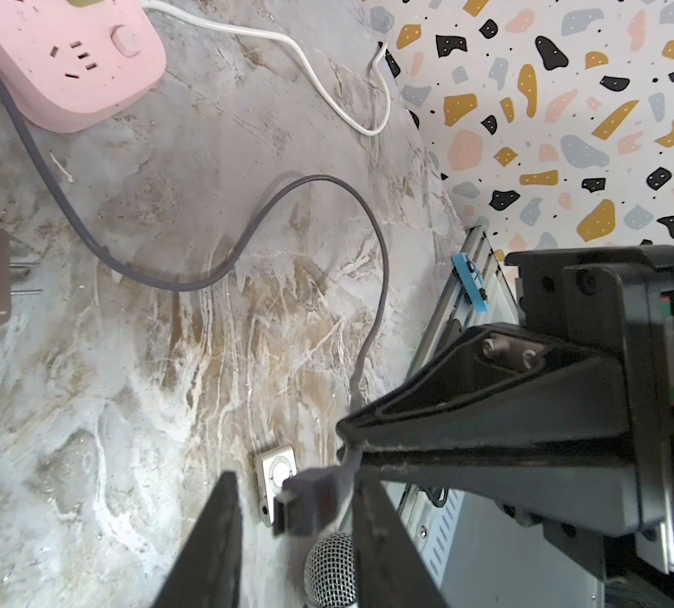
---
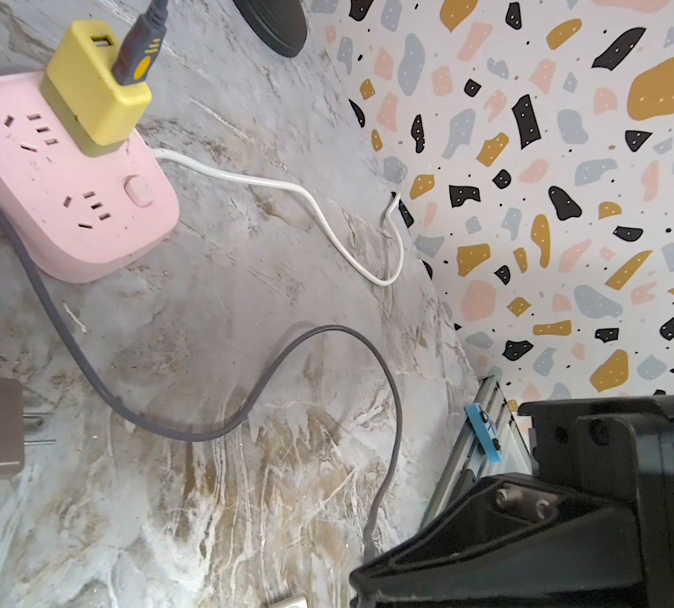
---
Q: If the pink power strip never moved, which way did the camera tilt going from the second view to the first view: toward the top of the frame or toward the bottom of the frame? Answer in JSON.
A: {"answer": "toward the bottom of the frame"}
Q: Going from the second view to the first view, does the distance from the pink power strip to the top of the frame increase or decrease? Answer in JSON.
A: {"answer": "decrease"}
